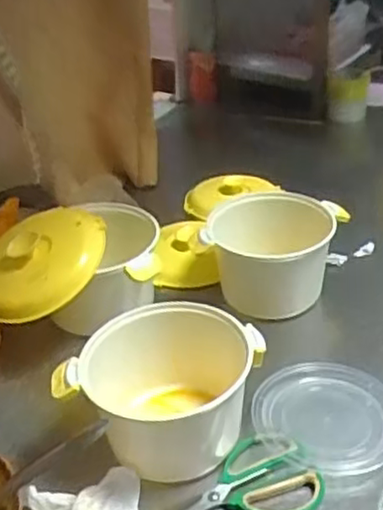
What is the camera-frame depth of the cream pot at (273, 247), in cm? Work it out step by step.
Edge pixels: (191, 249), (329, 249)
True size across the line of sight ≈ 19.1 cm
Apparent size = 329 − 191 = 138 px
Focal length ≈ 670 px
Depth = focal length × true size / apparent size = 670 × 19.1 / 138 = 92.7 cm
